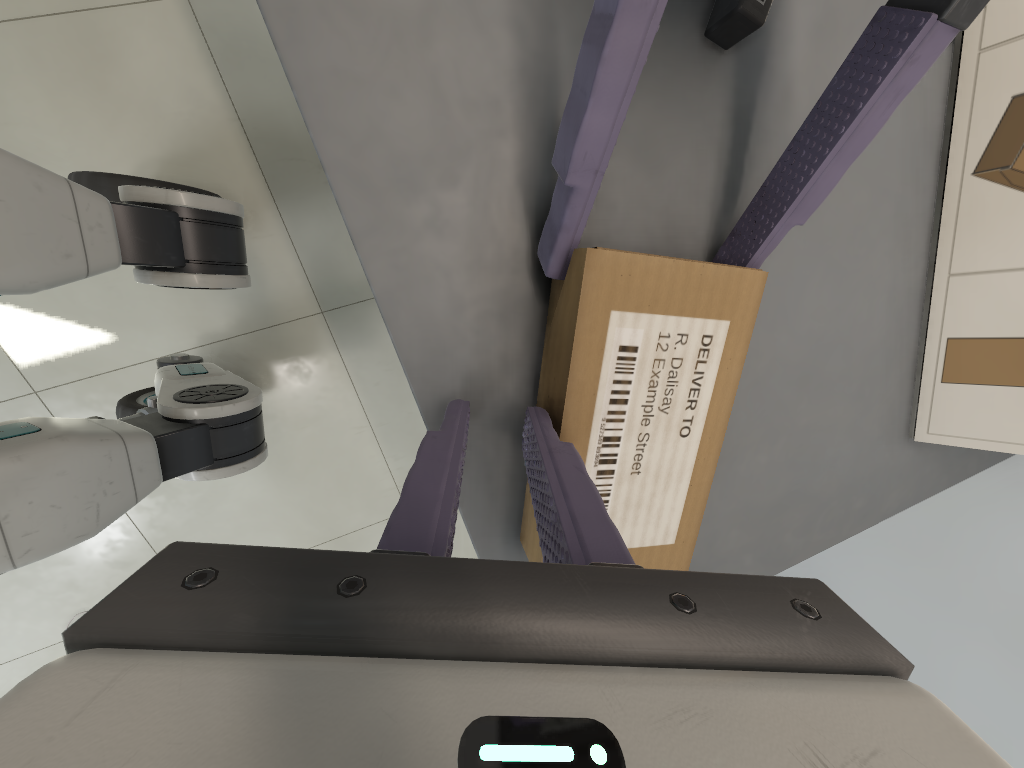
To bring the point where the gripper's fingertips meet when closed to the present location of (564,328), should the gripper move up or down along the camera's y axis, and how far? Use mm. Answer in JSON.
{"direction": "up", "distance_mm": 49}

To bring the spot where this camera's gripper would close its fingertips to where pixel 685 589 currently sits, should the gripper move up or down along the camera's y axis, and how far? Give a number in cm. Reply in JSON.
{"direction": "down", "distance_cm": 1.7}

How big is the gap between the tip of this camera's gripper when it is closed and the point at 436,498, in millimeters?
98

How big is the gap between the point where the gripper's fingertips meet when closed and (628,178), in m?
0.152

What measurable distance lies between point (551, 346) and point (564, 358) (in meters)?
0.018

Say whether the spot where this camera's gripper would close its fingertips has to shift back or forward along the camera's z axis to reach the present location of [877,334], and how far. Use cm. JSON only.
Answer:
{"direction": "forward", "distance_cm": 8.3}

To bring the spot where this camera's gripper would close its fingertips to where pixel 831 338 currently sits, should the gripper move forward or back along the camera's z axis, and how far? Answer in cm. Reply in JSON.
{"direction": "forward", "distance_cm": 7.2}

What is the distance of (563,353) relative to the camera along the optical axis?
7.27 inches

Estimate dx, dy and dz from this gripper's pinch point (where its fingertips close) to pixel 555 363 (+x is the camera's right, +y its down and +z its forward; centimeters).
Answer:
(3.1, -3.2, -1.4)

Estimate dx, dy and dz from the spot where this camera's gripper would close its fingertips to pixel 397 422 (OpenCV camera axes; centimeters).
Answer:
(-30.3, 8.3, 82.9)

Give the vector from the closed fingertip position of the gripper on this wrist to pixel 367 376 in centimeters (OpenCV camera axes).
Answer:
(-36.3, -4.1, 77.4)

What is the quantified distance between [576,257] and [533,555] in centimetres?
16.3

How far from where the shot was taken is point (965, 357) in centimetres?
28.8

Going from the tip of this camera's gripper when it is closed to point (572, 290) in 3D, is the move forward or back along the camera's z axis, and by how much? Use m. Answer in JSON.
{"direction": "back", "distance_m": 0.031}

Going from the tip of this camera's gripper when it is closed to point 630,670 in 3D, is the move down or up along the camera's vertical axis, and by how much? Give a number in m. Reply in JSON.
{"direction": "down", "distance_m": 0.020}

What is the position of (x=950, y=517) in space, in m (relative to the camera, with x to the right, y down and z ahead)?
(0.581, 0.177, 0.505)

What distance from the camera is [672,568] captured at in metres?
0.234

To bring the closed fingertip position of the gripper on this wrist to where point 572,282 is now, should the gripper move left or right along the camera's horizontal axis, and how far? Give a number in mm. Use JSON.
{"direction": "right", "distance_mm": 36}

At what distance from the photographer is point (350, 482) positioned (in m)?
1.050

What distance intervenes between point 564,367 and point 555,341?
18 mm
